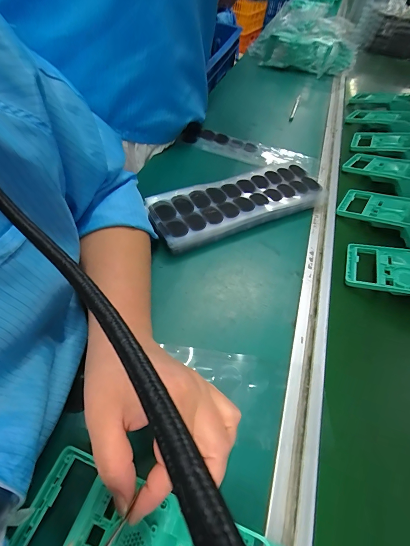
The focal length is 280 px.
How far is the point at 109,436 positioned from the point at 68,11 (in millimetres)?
493

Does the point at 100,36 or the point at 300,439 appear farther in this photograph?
the point at 100,36

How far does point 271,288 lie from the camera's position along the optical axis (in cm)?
36.6

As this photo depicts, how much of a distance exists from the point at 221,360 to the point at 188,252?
0.500 feet

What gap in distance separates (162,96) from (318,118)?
0.502 m

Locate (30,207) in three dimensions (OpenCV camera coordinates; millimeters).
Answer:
(-128, -48, 206)

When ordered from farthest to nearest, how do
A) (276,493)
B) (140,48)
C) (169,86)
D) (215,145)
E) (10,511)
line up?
(215,145) → (169,86) → (140,48) → (276,493) → (10,511)

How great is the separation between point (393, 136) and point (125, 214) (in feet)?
2.062

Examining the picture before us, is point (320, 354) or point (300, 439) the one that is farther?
point (320, 354)

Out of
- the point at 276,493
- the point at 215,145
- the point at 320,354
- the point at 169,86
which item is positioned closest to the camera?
the point at 276,493

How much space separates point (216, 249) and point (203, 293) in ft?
0.247

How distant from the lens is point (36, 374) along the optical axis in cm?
21.1

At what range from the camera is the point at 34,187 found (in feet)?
0.654

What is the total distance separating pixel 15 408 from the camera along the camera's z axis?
7.17 inches

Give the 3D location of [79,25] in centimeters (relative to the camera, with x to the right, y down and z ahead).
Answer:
(-16.6, -32.9, 37.4)

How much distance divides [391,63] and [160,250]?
4.826 ft

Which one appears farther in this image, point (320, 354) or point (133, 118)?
point (133, 118)

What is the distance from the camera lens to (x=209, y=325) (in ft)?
1.073

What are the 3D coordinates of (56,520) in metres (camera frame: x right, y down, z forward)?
(-0.108, 0.180, 0.205)

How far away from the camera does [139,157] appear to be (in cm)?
51.8

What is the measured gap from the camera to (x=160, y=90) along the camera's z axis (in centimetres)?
44.8

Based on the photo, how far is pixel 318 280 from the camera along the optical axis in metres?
0.383

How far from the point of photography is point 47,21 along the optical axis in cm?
36.9
